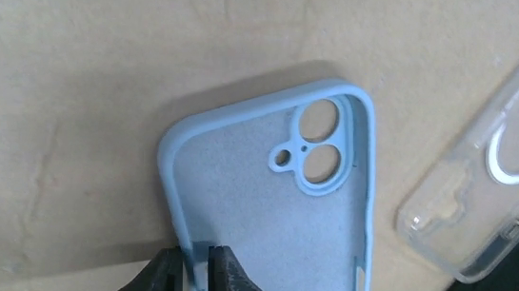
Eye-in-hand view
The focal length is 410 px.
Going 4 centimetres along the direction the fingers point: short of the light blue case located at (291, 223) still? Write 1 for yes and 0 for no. 0
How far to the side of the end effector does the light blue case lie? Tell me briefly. Looks like 3.7 centimetres right.
